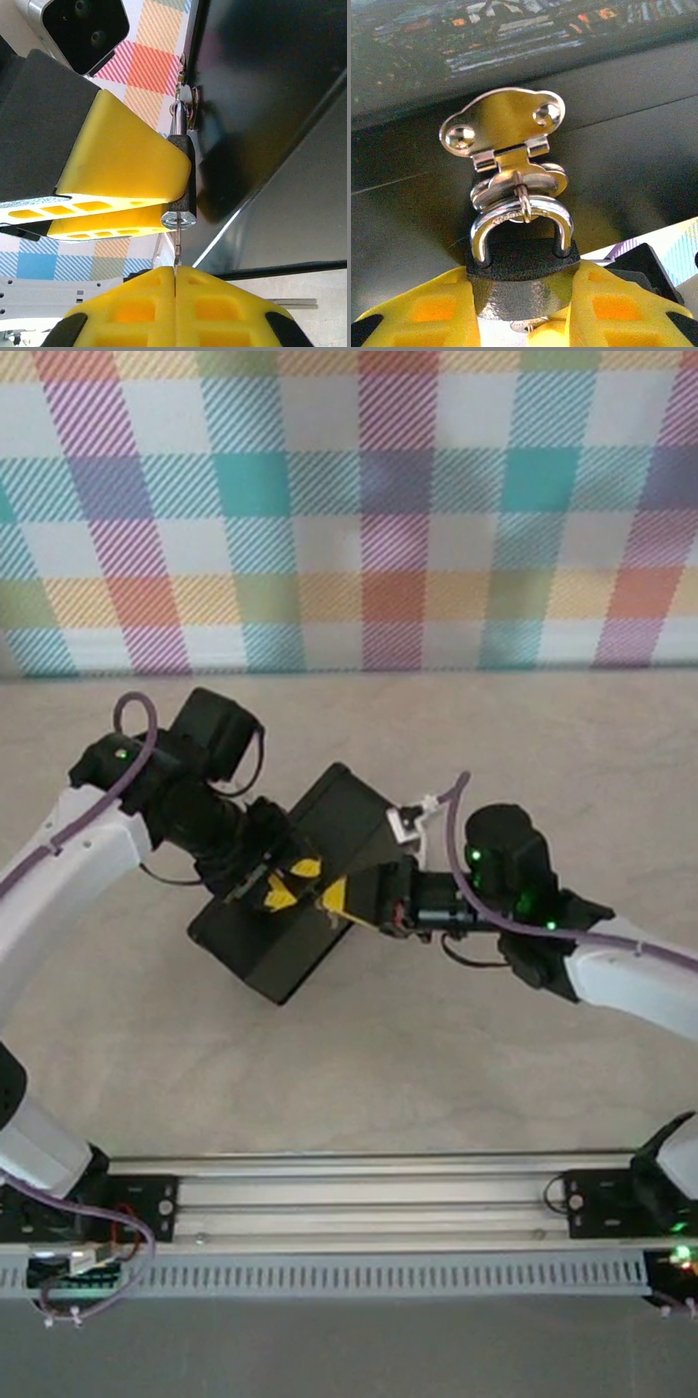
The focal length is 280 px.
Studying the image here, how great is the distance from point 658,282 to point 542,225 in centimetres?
11.4

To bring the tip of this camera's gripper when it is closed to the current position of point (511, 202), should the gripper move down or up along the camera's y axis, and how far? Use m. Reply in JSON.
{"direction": "up", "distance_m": 0.029}

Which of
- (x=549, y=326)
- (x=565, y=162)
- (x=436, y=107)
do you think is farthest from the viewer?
(x=549, y=326)

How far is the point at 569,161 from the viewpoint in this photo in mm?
72

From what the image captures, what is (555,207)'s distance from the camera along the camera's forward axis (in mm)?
70

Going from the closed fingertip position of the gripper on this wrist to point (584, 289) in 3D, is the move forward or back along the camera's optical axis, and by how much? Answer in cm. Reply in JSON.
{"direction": "back", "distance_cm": 2.0}

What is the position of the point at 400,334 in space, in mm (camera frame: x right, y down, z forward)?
(-25, 33, 57)

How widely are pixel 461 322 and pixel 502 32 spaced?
0.061 metres

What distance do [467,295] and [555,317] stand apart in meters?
0.052

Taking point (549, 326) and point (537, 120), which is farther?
point (549, 326)

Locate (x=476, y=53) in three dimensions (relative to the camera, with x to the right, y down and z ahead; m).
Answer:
(-0.009, -0.022, 0.052)

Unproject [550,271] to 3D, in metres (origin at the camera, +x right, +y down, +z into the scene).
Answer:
(0.007, 0.027, 0.078)

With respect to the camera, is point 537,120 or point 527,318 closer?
point 537,120

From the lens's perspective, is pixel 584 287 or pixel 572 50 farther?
pixel 584 287

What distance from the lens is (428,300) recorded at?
0.070m

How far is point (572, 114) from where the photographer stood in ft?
0.199

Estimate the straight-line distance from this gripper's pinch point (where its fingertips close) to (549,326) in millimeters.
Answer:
30

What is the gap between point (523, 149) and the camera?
0.202 ft

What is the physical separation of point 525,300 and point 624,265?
0.382 feet

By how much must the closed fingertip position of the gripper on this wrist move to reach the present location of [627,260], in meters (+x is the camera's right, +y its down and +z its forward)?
(0.065, 0.018, 0.084)

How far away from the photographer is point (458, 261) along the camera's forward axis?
92 mm

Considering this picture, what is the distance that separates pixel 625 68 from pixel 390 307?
0.073 meters

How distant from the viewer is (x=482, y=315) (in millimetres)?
83

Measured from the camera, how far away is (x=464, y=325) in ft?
0.214

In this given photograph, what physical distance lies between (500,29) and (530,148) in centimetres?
2.4

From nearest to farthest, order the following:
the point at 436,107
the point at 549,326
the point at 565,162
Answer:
1. the point at 436,107
2. the point at 565,162
3. the point at 549,326

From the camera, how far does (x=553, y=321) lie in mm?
109
